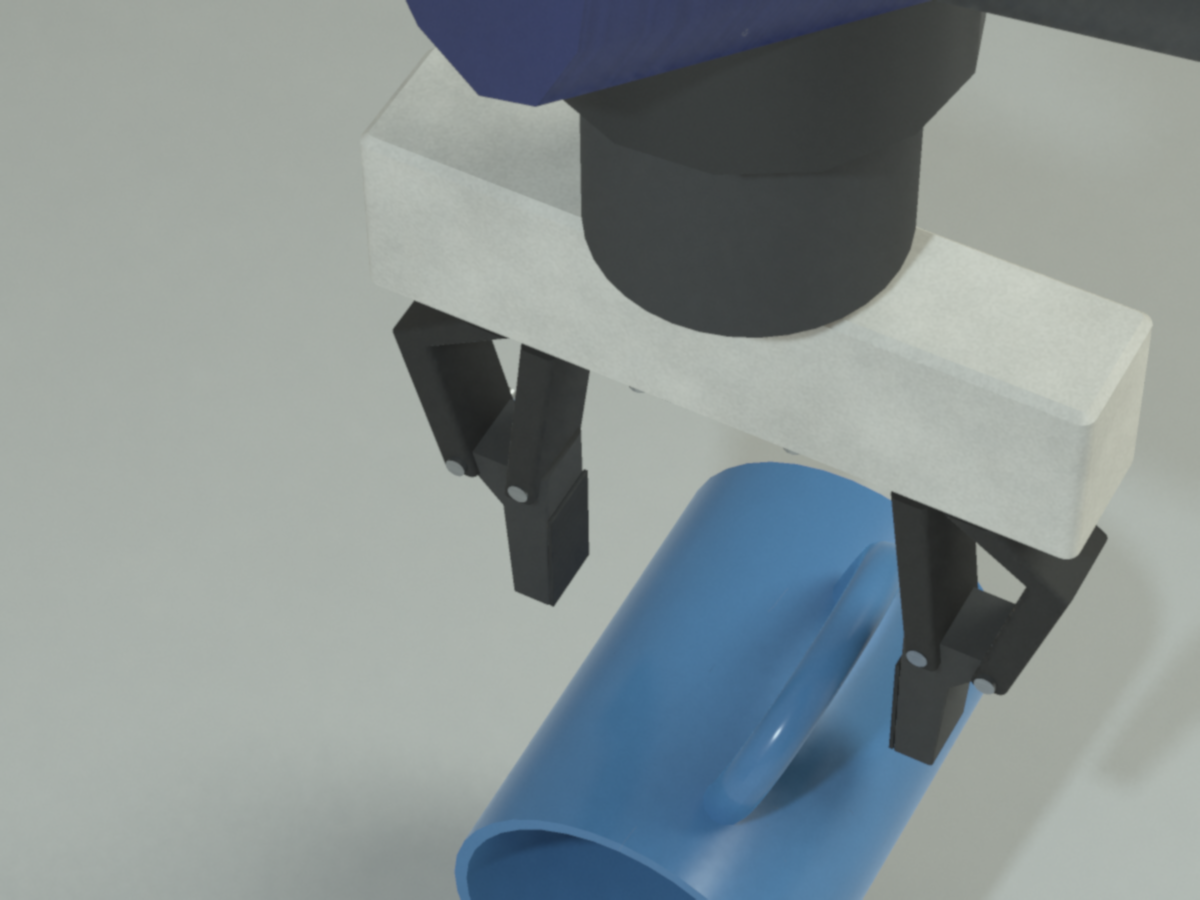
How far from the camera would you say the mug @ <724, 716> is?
35 inches
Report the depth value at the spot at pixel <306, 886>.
40 inches
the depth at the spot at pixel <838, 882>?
35 inches
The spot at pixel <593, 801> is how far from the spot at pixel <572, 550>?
2 inches
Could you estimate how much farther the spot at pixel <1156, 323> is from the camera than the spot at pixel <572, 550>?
12 inches
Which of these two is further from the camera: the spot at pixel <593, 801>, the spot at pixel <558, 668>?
The spot at pixel <558, 668>
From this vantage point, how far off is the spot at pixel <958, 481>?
31 inches
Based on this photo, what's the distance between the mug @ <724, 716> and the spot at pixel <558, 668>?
8 inches
